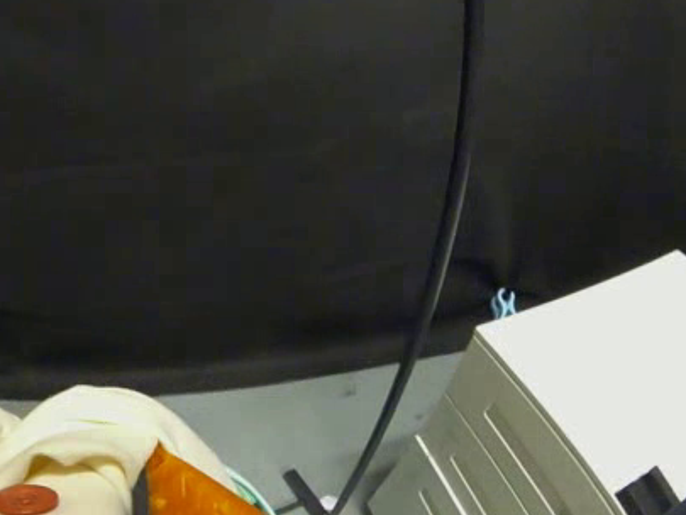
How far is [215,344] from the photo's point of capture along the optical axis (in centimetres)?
114.5

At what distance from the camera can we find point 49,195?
0.77 metres

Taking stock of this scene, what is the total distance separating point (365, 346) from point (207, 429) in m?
0.44

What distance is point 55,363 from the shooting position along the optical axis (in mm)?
1025

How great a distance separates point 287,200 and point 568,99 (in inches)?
29.09

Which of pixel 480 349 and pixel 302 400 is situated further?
pixel 302 400

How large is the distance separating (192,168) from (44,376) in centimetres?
65.2

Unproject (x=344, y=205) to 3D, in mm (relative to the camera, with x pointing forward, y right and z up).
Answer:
(1018, 4, 107)

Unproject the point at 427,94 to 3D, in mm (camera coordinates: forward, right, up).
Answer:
(955, 174, 322)

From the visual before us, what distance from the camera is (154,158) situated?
81.4 centimetres

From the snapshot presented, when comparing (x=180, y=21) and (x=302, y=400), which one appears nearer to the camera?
(x=180, y=21)

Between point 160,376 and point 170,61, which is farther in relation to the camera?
point 160,376

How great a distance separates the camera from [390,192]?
3.421 ft

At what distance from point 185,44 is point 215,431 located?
884mm

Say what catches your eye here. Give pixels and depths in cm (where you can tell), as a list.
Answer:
- boxy white ribbed container (571, 436)
- small flat reddish button (26, 500): 9.4 cm

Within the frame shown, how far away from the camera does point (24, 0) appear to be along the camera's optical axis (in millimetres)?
576

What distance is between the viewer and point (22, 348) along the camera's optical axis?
0.96 m

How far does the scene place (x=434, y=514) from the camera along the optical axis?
74.6 centimetres
